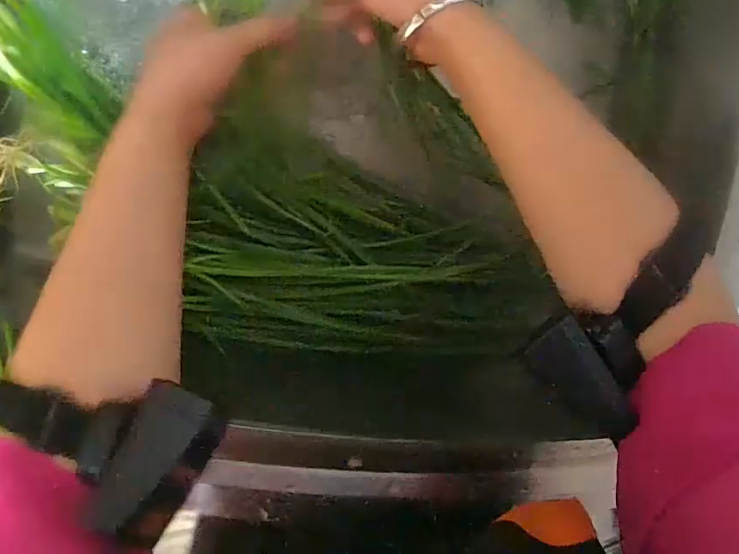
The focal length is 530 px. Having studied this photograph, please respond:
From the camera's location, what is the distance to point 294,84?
322mm

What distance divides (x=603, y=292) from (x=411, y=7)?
0.180m

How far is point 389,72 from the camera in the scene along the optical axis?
0.339 metres

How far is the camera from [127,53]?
0.284 metres

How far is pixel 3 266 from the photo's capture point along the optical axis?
342 millimetres

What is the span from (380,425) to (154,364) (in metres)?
0.160

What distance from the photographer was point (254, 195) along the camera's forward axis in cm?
32.3

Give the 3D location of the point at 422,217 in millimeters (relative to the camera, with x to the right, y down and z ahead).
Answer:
(36, -39, 356)

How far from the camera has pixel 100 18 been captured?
27.2 cm

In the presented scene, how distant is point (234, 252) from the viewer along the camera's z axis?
32.5 cm

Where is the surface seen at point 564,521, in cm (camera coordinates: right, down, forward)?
(11.5, 13.6, 26.1)

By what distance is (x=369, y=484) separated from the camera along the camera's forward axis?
11.82 inches

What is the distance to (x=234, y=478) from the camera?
0.922 feet

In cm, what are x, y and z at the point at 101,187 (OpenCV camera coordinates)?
(-13.0, -4.4, 23.2)
